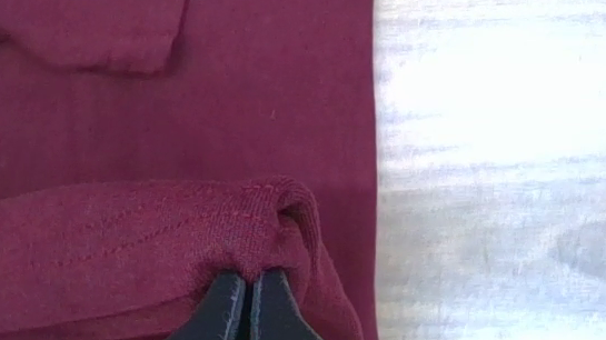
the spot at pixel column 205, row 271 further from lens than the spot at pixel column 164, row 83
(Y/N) N
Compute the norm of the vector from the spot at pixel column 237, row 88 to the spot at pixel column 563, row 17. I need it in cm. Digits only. 12.2
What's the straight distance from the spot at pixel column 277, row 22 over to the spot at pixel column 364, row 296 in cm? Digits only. 10.6
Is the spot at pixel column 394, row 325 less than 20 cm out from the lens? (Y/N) N
